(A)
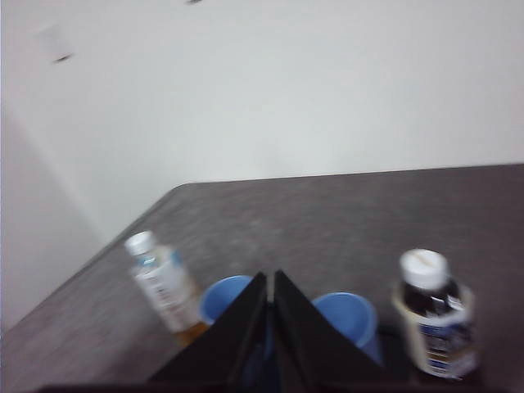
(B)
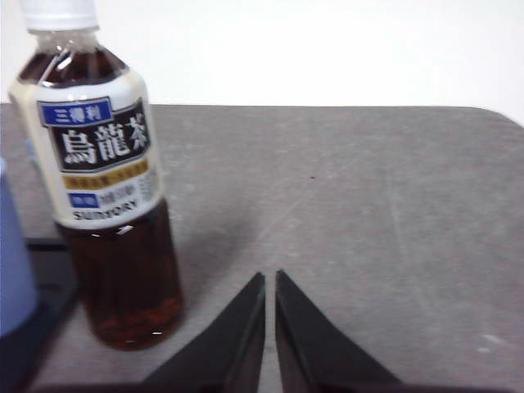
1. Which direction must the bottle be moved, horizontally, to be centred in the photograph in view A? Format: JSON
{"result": "right"}
